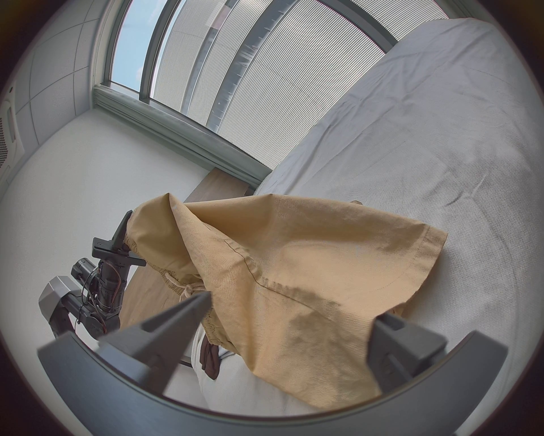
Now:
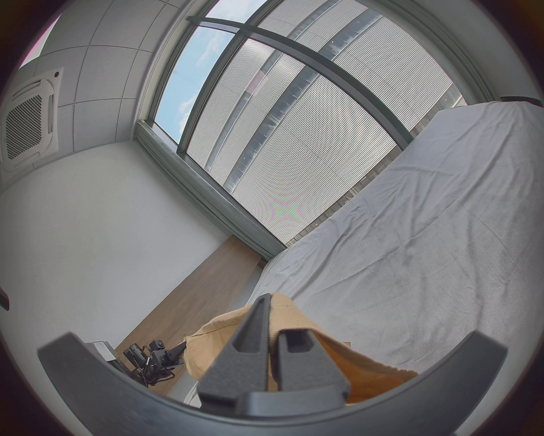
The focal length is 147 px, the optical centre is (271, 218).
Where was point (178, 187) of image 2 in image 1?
[148, 134]
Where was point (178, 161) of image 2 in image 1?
[142, 107]
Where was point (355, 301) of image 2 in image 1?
[355, 164]
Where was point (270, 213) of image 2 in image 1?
[250, 135]
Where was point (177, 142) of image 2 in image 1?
[138, 90]
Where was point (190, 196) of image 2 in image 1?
[162, 139]
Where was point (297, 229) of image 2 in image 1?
[282, 148]
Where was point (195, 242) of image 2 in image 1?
[176, 182]
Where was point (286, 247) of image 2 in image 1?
[273, 170]
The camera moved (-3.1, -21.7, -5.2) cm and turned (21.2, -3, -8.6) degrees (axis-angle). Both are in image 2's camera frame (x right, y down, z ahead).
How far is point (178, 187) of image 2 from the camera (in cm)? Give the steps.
Same point in image 1: (148, 134)
Lens distortion: too large to triangulate
Depth by eye ≈ 151.1 cm
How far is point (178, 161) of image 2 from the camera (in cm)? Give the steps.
Same point in image 1: (142, 107)
Lens distortion: too large to triangulate
Depth by eye ≈ 135.3 cm
